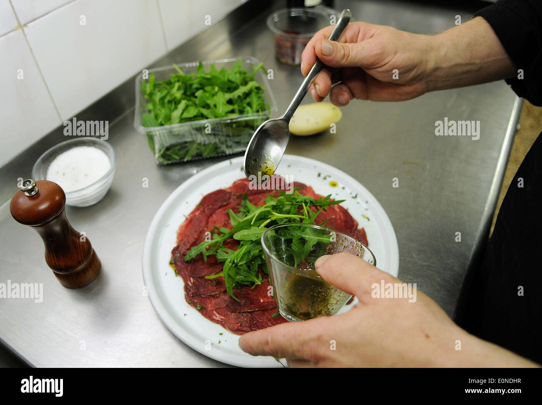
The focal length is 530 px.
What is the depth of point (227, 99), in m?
0.672
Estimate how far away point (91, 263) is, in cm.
55.2
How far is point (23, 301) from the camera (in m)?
0.549
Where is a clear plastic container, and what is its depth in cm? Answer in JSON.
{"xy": [202, 129], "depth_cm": 65.0}
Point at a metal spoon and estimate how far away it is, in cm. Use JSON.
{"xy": [278, 127], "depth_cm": 57.2}
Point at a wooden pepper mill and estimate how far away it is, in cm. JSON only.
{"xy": [56, 231], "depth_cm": 50.0}
